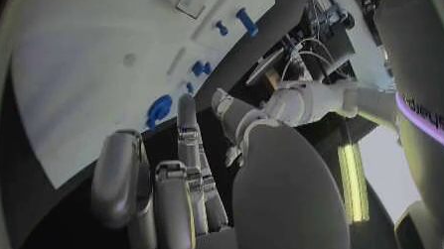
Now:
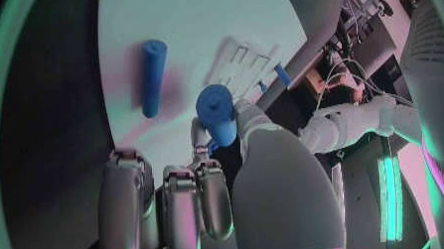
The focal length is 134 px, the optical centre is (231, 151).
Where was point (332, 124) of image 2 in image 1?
[297, 95]
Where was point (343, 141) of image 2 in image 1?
[308, 115]
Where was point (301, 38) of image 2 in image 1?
out of view
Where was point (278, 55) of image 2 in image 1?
out of view
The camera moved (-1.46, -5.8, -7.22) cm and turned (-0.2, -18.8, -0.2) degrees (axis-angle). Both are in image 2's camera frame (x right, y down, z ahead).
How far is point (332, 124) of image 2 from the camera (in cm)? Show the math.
Same point in image 1: (297, 95)
Lens distortion: too large to triangulate
Depth ≈ 32.1 cm
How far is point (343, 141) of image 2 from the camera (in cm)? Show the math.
Same point in image 1: (308, 115)
Lens distortion: too large to triangulate
Depth ≈ 33.1 cm
